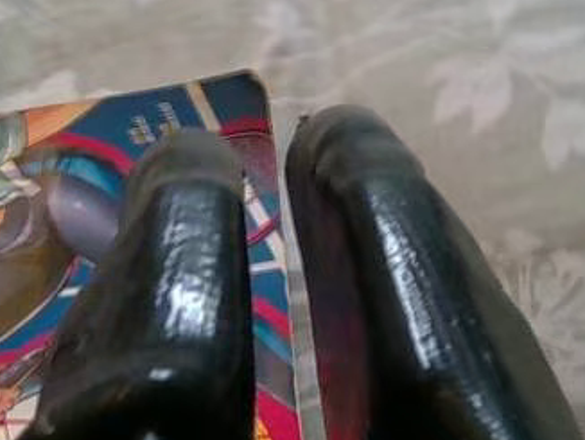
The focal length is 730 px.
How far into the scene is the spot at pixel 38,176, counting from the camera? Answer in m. About 0.246 metres
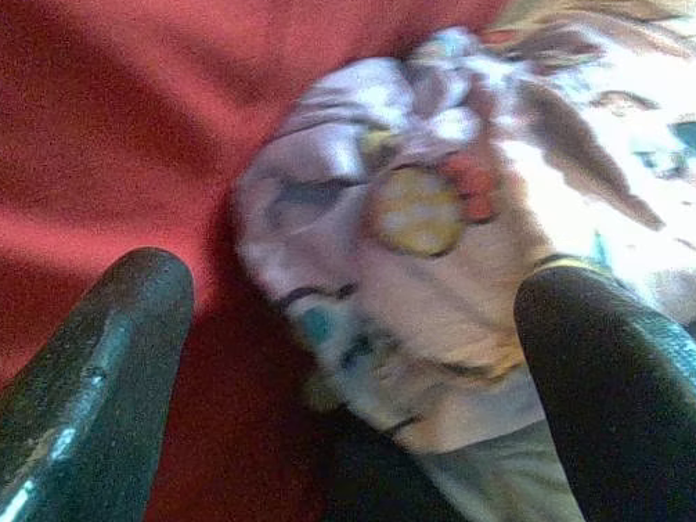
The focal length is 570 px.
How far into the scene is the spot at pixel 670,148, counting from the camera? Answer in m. About 0.470 metres
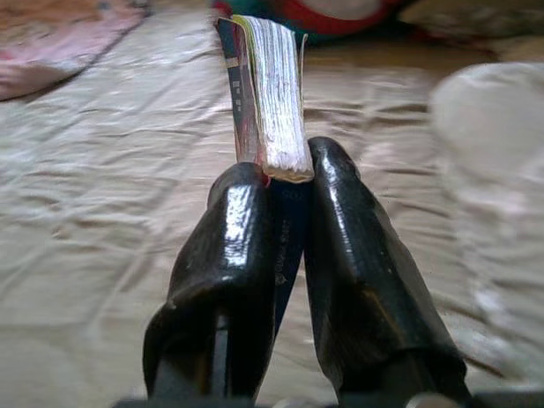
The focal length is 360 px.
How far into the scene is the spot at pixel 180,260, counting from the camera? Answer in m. About 0.069 metres
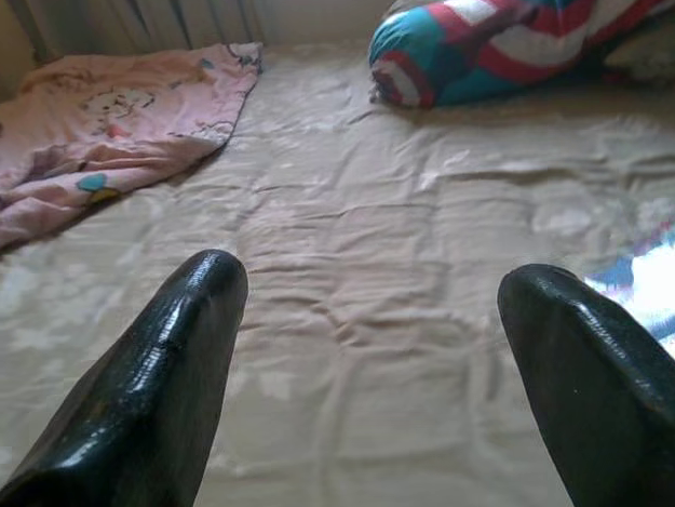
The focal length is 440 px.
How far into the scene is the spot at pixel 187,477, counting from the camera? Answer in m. About 0.069 metres
